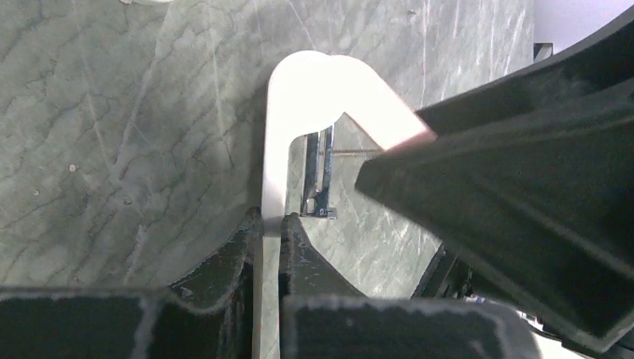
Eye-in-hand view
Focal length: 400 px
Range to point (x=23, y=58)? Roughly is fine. 9 cm
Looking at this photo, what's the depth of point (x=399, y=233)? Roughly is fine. 26 cm
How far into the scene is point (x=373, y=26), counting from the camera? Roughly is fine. 20 cm
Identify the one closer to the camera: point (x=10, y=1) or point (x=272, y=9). Point (x=10, y=1)
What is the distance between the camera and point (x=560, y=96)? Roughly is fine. 14 cm
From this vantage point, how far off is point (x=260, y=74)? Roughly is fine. 15 cm
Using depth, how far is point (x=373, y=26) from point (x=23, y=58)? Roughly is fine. 15 cm
